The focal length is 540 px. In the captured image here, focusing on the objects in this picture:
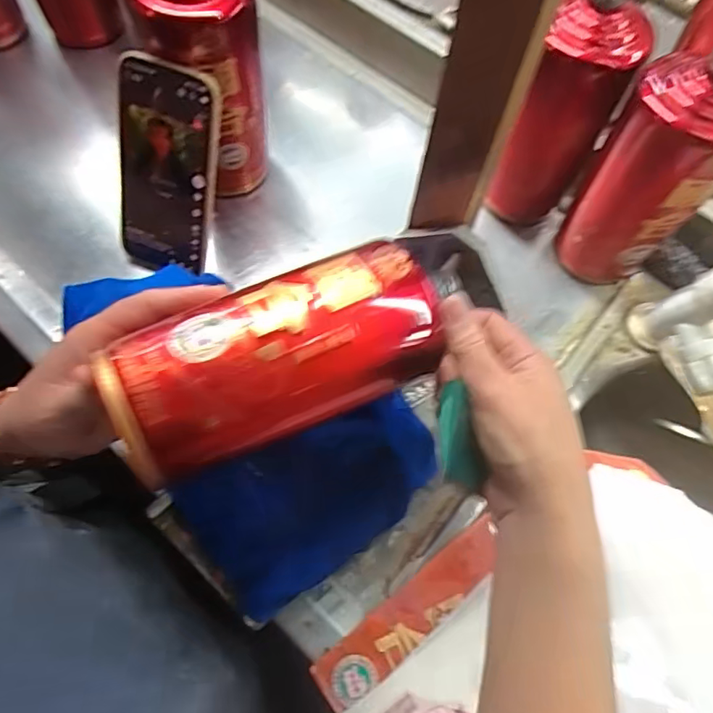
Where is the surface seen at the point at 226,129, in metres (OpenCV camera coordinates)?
(-0.099, -0.173, 0.412)

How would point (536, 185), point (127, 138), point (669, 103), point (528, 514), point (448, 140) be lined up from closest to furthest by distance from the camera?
point (528, 514) → point (448, 140) → point (669, 103) → point (127, 138) → point (536, 185)

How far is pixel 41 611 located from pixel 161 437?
0.10 metres

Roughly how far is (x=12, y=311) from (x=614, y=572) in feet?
1.58

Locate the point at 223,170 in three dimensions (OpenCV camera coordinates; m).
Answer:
(-0.112, -0.156, 0.456)

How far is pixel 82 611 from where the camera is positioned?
0.26 meters

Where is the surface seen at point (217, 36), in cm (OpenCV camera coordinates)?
(-9.0, -20.6, 34.9)

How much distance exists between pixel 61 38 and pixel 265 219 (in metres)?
0.29

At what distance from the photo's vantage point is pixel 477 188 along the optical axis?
318 mm

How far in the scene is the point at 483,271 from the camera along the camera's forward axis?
1.128 feet

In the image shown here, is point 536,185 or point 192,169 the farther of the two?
point 536,185

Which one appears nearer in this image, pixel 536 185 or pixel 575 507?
pixel 575 507

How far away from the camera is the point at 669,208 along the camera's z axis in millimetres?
376

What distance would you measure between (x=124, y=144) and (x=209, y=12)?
0.370ft

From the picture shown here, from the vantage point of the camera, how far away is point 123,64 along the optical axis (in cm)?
35.7

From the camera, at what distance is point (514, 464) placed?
0.27 meters

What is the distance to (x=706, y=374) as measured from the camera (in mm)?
394

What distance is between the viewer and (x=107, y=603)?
27.8 centimetres

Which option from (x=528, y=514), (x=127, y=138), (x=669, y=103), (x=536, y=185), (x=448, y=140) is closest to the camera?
(x=528, y=514)

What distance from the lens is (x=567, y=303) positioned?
47.3 centimetres

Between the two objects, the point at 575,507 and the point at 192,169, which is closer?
the point at 575,507

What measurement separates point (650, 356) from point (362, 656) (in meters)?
0.33

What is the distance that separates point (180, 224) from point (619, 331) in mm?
368
